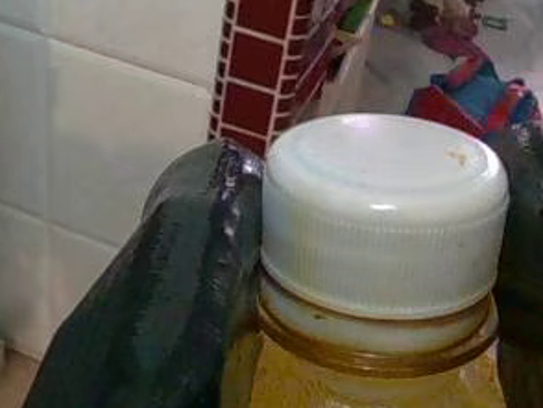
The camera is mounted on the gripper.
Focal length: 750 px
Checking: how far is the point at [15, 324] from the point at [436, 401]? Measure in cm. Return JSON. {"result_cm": 97.9}
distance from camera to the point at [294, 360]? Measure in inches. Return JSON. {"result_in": 3.4}
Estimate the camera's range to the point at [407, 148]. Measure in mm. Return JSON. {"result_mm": 84}
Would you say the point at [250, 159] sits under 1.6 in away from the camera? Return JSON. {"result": false}
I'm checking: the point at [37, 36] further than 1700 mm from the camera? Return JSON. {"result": false}
